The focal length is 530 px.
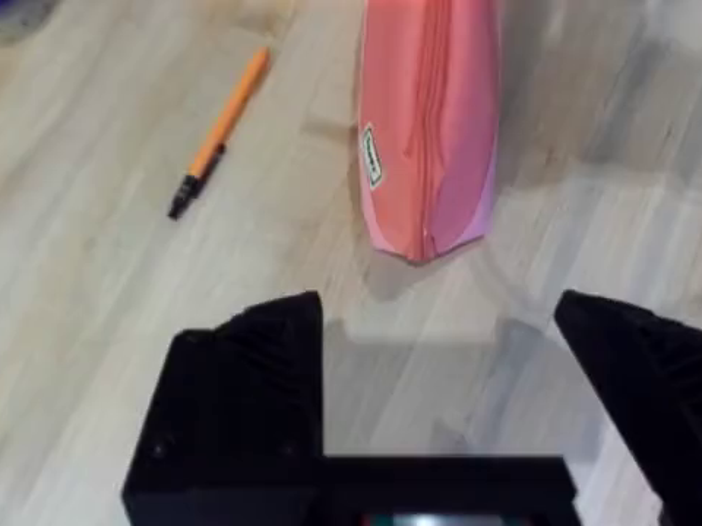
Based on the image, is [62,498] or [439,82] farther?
[62,498]

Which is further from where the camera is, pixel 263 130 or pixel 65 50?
pixel 65 50

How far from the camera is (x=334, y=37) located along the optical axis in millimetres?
401

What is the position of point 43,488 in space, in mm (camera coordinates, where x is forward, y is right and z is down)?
(331, -199, 146)

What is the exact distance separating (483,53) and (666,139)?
5.82 inches

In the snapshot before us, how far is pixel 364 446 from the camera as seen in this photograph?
1.071 ft

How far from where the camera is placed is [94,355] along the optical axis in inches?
13.82

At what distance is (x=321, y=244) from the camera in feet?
1.183

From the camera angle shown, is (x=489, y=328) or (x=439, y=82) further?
(x=489, y=328)

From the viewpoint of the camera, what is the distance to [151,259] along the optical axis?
0.366m

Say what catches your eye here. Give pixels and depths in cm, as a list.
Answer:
- orange pen (221, 132): 38.0 cm

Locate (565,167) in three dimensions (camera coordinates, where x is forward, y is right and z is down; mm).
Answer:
(363, 142, -63)

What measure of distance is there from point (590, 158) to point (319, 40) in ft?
0.688

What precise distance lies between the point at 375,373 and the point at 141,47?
1.012 ft

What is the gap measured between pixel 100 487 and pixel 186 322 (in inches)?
4.58

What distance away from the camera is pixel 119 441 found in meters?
0.336

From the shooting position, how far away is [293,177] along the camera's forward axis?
1.227ft

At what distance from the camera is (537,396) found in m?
0.328
